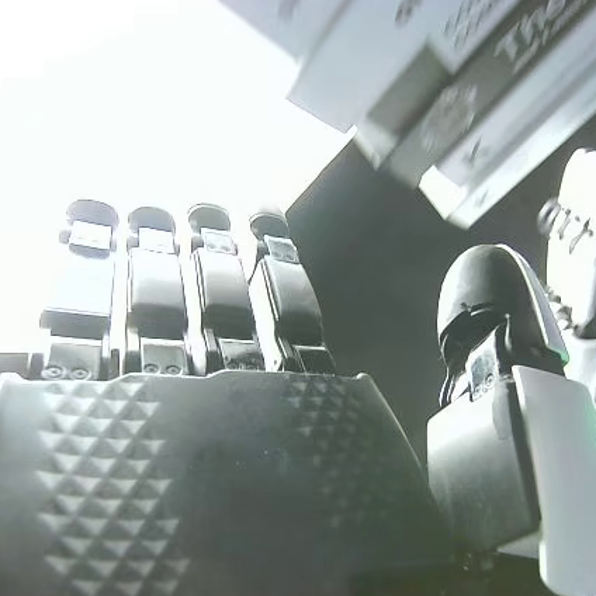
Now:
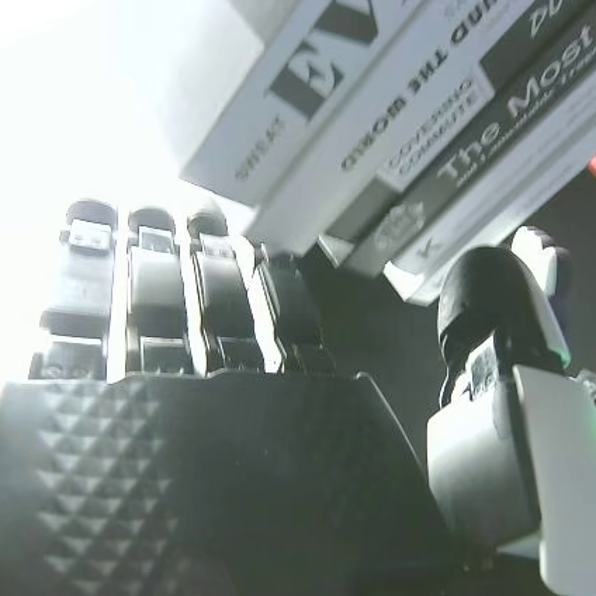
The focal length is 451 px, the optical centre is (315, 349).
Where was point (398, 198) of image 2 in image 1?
[449, 80]
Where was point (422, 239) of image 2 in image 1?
[470, 140]
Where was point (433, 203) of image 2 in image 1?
[486, 93]
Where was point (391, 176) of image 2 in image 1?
[446, 44]
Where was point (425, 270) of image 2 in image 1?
[469, 182]
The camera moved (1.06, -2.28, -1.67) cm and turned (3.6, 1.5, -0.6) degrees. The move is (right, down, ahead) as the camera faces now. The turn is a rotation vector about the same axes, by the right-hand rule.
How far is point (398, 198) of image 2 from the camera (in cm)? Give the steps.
Same point in image 1: (449, 80)
Lens distortion: too large to triangulate
Estimated depth: about 17.5 cm
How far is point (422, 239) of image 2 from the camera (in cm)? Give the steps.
Same point in image 1: (470, 140)
Lens distortion: small
With the camera's turn undone = (470, 140) rotated by (-3.6, -1.5, 0.6) degrees = (455, 177)
Disparity in y = 177 - 239 = -62 px
Pixels from centre = 177 - 349 = -172 px
Depth = (focal length * move down - pixels from centre * move ahead) / disparity = (451 * (-2.28) - (-172) * (-1.67)) / (-62) = (-1028.28 - 287.24) / (-62) = -1315.52 / (-62) = 21.2 cm
